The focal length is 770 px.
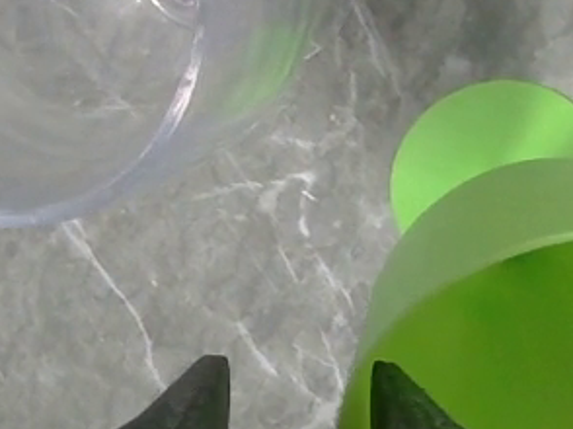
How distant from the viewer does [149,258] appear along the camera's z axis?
0.295 meters

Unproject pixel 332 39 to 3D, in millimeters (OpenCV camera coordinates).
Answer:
(15, -58, 260)

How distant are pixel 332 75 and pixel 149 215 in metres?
0.086

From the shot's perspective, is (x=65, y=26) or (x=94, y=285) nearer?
(x=65, y=26)

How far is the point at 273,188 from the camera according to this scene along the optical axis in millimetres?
279

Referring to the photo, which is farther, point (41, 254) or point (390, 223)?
point (41, 254)

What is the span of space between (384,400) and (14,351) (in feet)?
0.772

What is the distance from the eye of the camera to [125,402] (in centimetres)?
31.8

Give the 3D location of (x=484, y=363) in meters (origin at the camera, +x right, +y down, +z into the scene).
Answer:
(0.049, 0.037, 0.187)

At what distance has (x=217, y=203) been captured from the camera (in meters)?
0.284

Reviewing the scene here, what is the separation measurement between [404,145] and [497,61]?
0.041 m

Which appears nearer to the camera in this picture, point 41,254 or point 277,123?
point 277,123

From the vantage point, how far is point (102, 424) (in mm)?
323

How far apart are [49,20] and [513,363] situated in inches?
7.61

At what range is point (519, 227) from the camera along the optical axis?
0.383 ft

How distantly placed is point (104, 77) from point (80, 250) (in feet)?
0.223

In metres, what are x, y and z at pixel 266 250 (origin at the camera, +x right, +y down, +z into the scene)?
(-0.008, 0.014, 0.287)

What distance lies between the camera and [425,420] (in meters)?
0.106

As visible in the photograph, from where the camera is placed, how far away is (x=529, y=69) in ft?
0.831

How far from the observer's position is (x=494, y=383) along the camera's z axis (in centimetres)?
18.2

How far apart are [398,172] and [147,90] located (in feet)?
0.305
